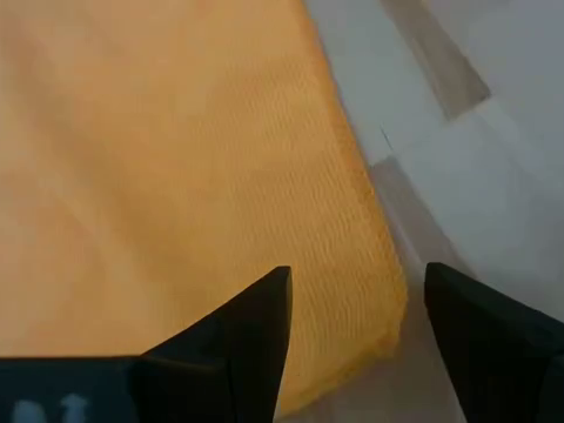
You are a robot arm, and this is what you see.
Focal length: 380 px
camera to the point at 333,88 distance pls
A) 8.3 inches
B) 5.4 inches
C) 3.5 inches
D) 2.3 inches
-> B
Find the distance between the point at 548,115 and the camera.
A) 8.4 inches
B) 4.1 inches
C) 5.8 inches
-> B
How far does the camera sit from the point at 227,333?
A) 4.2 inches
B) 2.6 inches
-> B
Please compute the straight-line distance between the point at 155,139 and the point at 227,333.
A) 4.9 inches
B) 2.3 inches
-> A
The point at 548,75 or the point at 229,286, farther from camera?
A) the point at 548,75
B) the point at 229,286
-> B
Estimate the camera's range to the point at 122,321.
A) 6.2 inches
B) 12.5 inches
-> A
